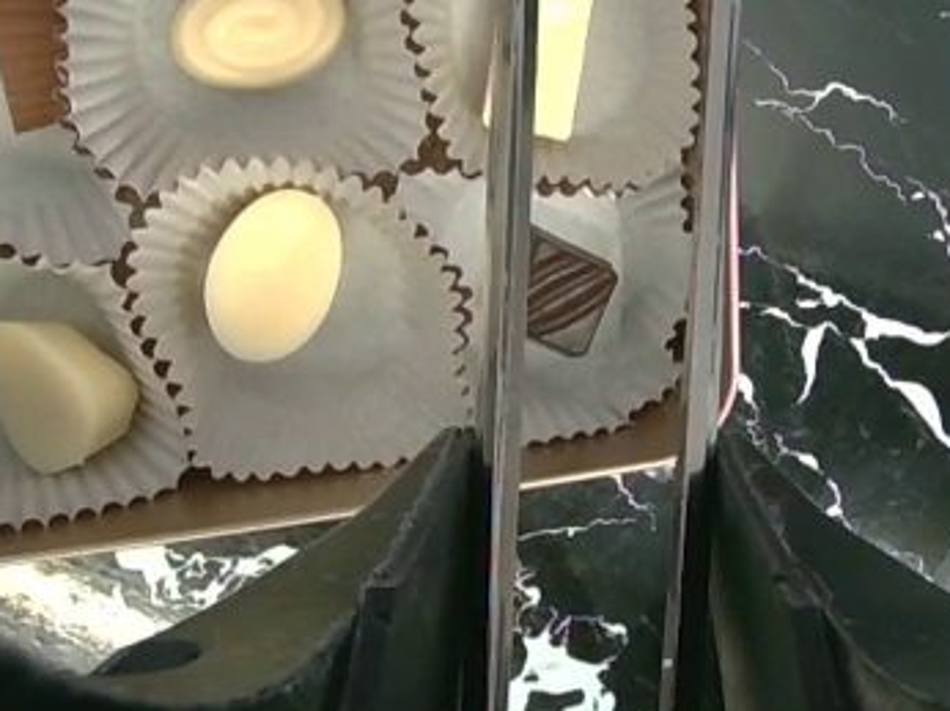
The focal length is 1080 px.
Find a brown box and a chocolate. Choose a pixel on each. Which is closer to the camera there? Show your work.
Brown box: pixel (204, 506), depth ≈ 22.5 cm
Chocolate: pixel (572, 286), depth ≈ 26.3 cm
Compare the depths: 22.5 < 26.3
Answer: brown box
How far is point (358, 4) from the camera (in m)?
0.230
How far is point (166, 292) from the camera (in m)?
0.227
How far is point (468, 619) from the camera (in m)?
0.124
